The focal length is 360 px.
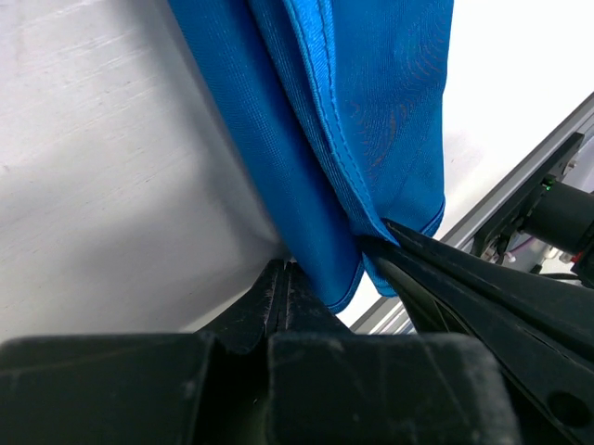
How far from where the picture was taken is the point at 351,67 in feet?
0.382

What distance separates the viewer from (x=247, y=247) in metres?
0.131

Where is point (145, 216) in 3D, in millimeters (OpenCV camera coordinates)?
(-42, -3, 97)

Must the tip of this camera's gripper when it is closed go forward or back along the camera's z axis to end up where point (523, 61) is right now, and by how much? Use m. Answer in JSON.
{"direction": "forward", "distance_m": 0.060}

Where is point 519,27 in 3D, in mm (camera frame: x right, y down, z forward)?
(113, -103, 185)

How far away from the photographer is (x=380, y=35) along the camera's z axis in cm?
11.7

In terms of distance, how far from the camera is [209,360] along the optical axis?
3.8 centimetres

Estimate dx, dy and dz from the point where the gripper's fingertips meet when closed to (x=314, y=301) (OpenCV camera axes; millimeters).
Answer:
(10, 4, -51)

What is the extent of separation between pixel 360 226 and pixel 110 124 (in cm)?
9.2

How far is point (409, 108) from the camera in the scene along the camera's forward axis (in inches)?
5.63

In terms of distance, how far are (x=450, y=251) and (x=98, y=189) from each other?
105 mm

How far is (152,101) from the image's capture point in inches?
3.29

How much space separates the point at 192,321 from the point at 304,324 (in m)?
0.065

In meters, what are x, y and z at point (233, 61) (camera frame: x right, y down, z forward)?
(-0.016, -0.039, 0.085)

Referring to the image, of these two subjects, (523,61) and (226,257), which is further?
(523,61)

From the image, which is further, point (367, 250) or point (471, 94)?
point (471, 94)

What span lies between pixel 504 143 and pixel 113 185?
26.5 cm

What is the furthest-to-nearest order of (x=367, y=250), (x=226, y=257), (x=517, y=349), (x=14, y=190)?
(x=367, y=250)
(x=226, y=257)
(x=517, y=349)
(x=14, y=190)

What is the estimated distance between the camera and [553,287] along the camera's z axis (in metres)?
0.101

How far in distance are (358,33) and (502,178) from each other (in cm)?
24.4

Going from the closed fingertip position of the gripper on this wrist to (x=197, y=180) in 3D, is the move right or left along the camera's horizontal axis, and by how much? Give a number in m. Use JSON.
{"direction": "left", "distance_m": 0.023}

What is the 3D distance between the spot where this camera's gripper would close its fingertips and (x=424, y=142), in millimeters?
81

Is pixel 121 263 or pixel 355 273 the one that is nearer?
pixel 121 263

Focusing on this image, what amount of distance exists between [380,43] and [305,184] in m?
0.053

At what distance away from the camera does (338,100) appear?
119 millimetres

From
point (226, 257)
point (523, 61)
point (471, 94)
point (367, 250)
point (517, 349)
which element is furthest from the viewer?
point (523, 61)

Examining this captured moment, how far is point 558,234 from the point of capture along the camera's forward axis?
1.161 feet
